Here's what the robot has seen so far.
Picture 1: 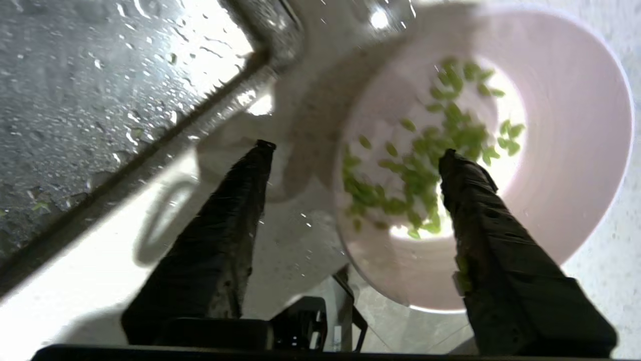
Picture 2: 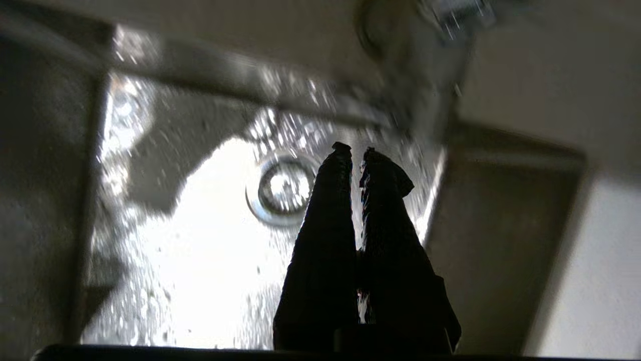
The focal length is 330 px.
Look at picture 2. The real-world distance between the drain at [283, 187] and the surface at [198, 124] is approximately 142 millimetres.
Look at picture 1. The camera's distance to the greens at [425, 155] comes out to 159 millimetres.
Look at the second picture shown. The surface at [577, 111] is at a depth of 312 millimetres.
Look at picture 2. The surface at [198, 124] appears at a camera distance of 427 millimetres.
